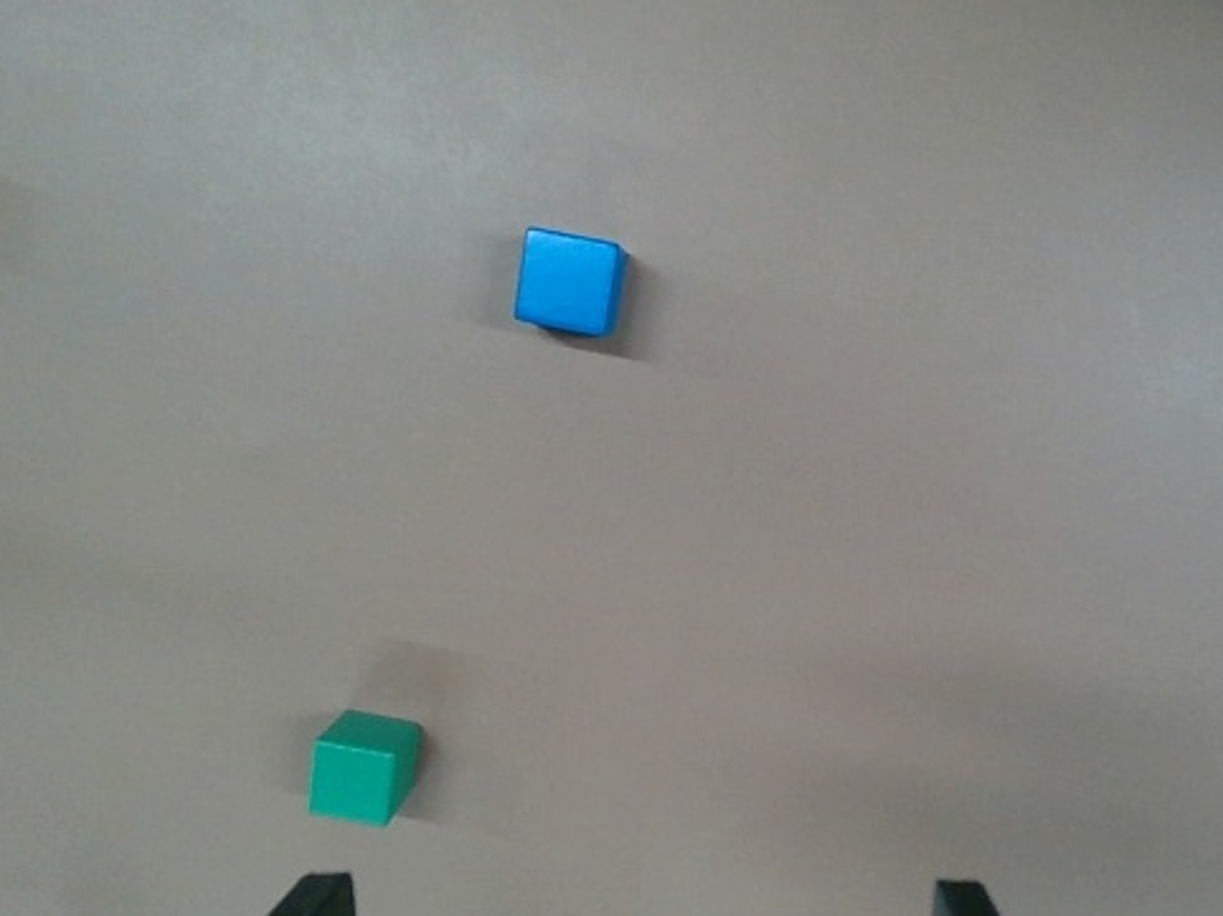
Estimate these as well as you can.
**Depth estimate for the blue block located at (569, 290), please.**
Depth: 53.1 centimeters.

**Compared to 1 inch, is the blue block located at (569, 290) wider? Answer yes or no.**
Yes.

